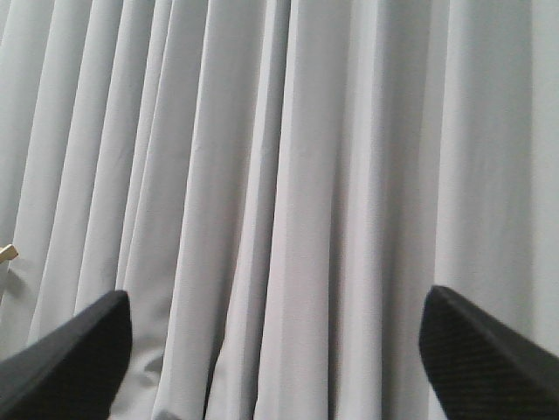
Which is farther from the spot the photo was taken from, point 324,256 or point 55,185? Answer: Point 55,185.
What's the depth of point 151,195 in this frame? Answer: 738 mm.
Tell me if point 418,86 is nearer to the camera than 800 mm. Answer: Yes.
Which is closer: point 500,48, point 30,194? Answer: Point 500,48.
